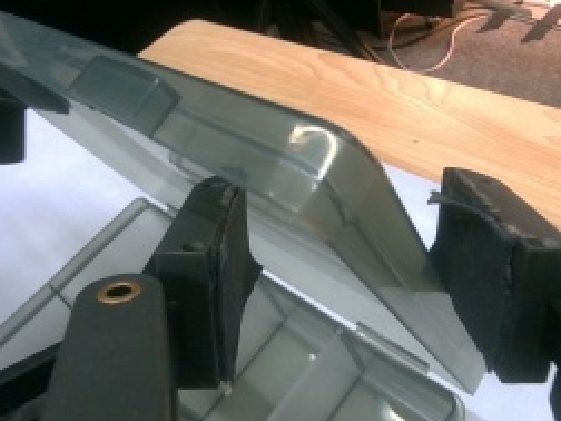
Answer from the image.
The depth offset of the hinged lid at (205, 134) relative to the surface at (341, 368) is -10.8 centimetres.
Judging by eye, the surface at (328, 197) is 7.6 centimetres from the camera.
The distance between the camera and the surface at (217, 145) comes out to 8.8 centimetres.
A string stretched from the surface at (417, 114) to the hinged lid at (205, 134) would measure 27.5 centimetres.
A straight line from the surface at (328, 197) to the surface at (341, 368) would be 14.0 centimetres long.
